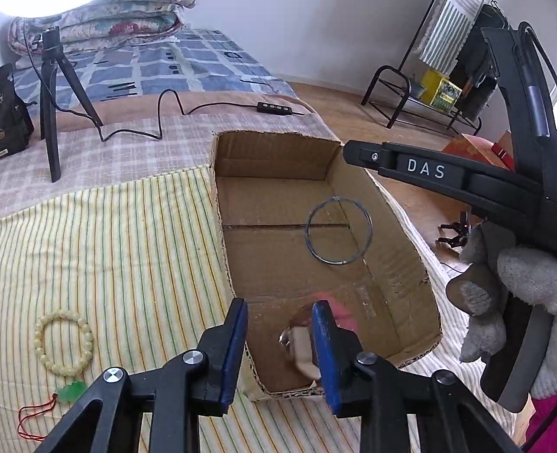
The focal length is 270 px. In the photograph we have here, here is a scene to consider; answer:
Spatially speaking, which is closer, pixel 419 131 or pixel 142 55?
pixel 142 55

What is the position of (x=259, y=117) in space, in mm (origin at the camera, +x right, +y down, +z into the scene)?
(-33, -194, 449)

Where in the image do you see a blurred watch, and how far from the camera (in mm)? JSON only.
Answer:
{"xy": [303, 347], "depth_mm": 187}

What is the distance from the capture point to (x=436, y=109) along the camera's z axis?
1707 millimetres

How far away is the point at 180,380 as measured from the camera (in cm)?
6.0

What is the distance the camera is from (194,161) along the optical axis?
0.332 meters

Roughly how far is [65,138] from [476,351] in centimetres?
52.6

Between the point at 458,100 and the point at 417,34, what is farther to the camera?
the point at 458,100

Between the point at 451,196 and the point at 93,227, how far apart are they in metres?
0.289

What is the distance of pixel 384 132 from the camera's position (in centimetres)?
150.4

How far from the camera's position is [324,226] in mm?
303

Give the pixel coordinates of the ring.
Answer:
(339, 231)

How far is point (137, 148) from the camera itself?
320 mm

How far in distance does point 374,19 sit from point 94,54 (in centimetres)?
176.0

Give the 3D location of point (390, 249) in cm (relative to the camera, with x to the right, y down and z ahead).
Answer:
(11.6, 2.3, 26.0)

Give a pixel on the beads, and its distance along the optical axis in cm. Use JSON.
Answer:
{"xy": [63, 342], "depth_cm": 14.8}

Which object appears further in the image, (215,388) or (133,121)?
(133,121)

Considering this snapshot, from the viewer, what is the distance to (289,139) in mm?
305

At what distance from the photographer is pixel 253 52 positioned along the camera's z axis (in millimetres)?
1397

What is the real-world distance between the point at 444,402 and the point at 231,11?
1685 millimetres

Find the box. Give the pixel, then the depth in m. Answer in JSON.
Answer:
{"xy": [230, 209], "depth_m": 0.281}
